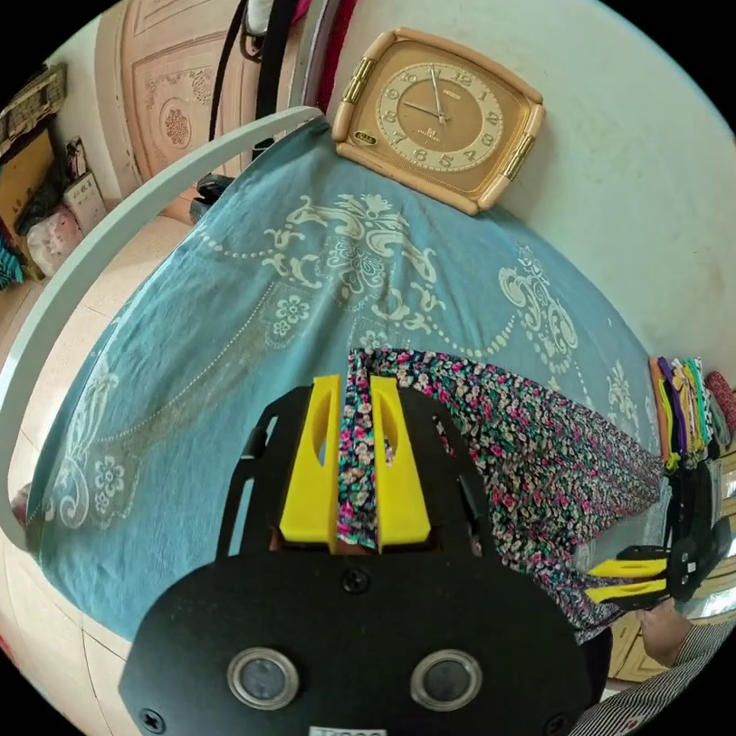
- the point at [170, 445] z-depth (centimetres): 20.2
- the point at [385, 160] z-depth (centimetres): 48.9
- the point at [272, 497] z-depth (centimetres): 6.5
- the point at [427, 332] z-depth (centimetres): 35.8
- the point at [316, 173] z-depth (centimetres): 43.2
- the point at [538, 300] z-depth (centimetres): 50.1
